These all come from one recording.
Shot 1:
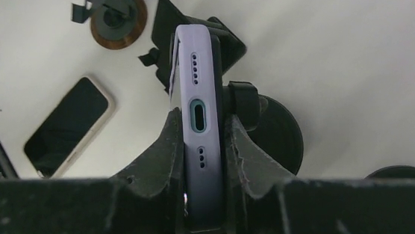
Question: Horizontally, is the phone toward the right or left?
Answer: Left

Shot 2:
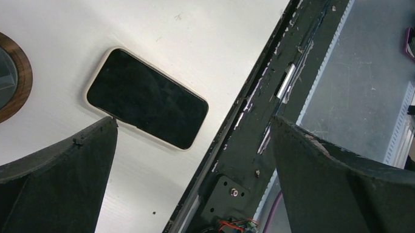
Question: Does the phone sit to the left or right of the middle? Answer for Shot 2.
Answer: Left

